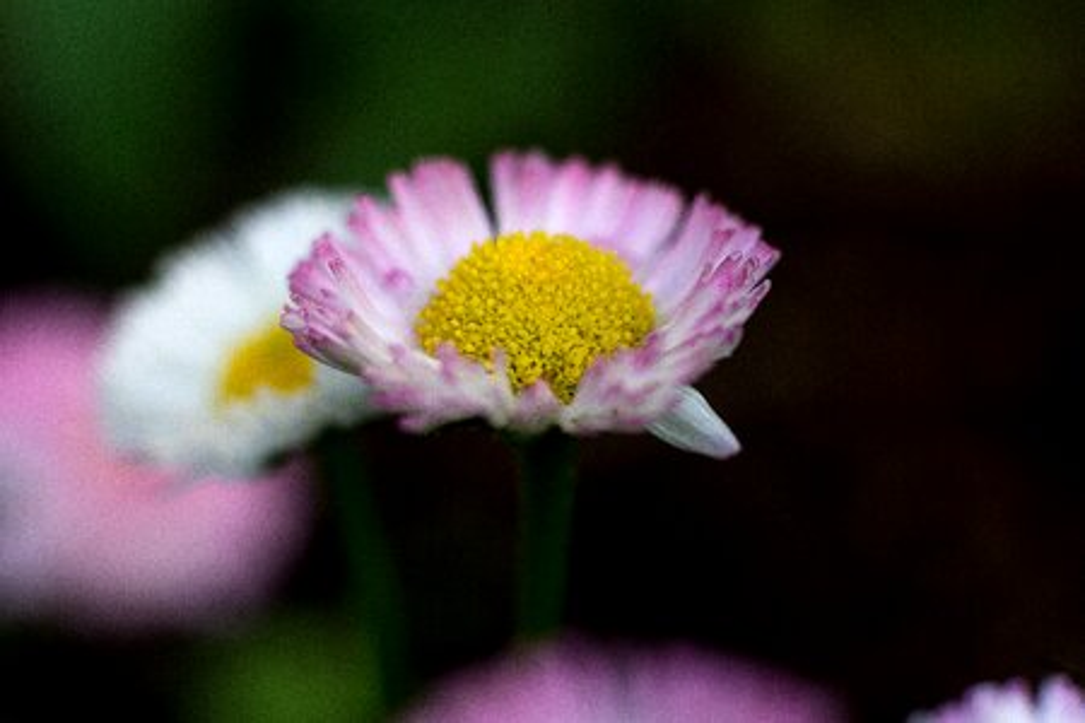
the yellow disc floret located at (538,307) camera distance: 12.0cm.
the yellow disc floret located at (538,307) span: 1.0cm.
the daisy flower located at (534,297) actual length: 2.0cm.
Euclidean the white petal located at (695,427)–the green stem located at (543,528): 1.0cm.
